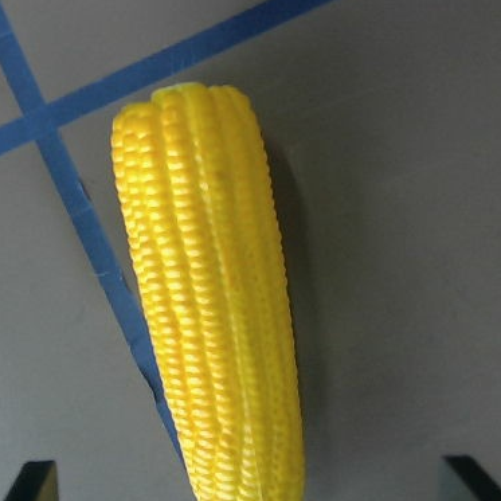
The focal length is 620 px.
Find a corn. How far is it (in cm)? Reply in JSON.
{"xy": [188, 153], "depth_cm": 19.0}
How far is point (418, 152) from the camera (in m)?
0.229
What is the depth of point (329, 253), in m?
0.236
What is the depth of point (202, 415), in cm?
20.4
